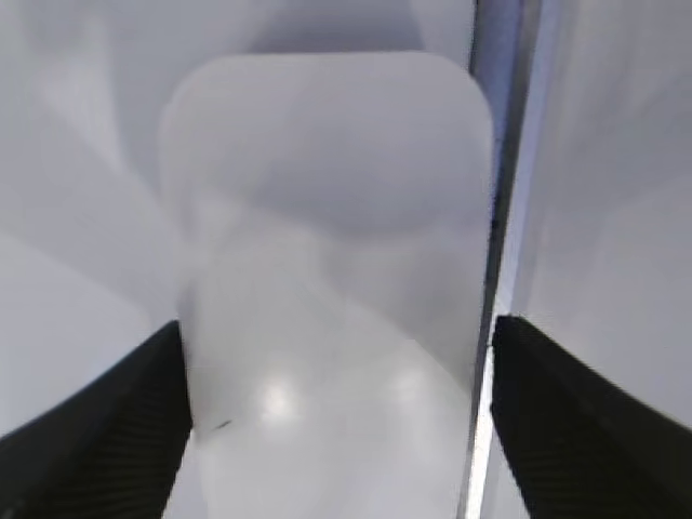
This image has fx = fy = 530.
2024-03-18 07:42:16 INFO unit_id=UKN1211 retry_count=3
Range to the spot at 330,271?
around 113 mm
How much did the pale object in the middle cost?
Can't tell from the photo.
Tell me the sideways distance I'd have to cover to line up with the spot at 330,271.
left by 3 mm
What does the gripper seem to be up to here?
It seems to be reaching toward or lining up with a pale, rounded-corner object.
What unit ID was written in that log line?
UKN1211
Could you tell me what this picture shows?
A blurry close-up of a glossy whitish object with rounded corners against a pale surface, with two dark gripper fingers at the lower edges.
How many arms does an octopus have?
An octopus has eight arms.
